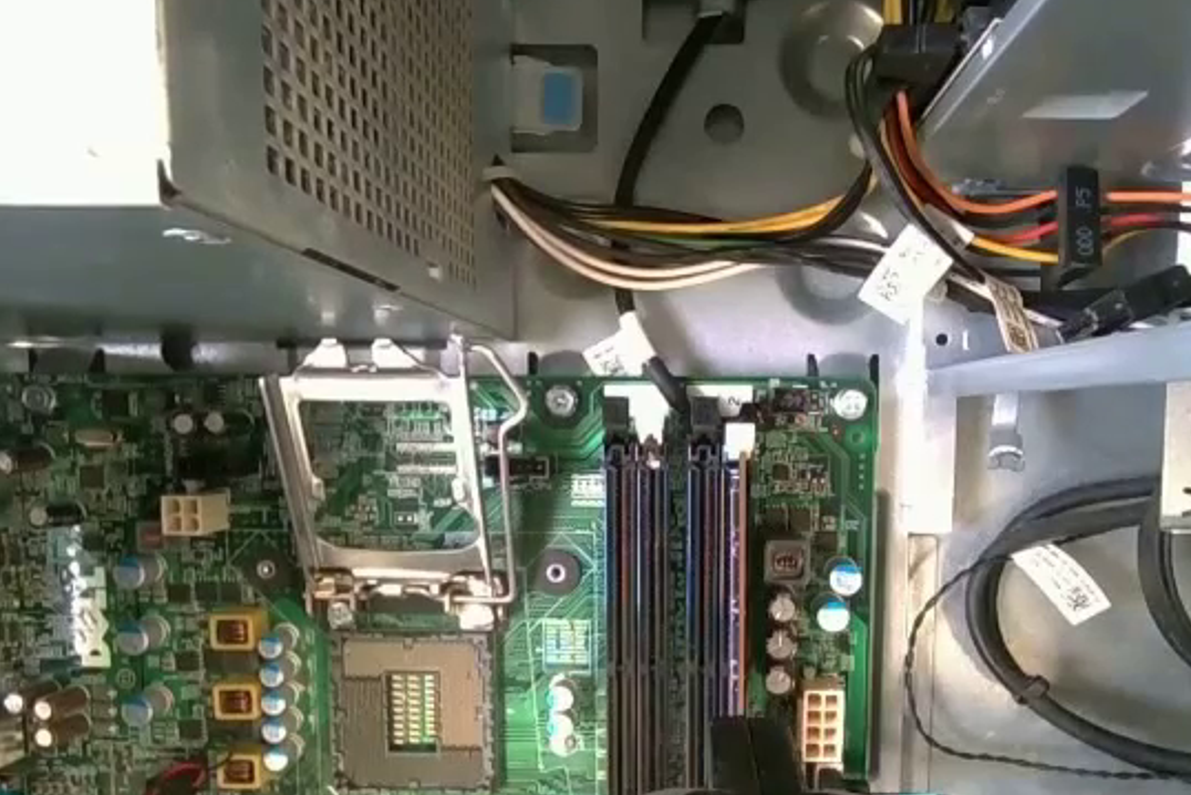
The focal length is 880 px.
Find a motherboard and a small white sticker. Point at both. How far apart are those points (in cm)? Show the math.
Motherboard: at (399, 601), depth: about 22.2 cm
Small white sticker: at (1057, 574), depth: about 22.2 cm
Offset in the image plane: about 16.7 cm
Depth offset = 22.2 - 22.2 = 0.0 cm
Distance = sqrt(offset in the image plane^2 + depth offset^2) = sqrt(16.7^2 + 0.0^2) = 16.7 cm
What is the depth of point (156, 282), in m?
0.124
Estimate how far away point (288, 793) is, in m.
0.229
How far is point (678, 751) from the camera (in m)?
0.222
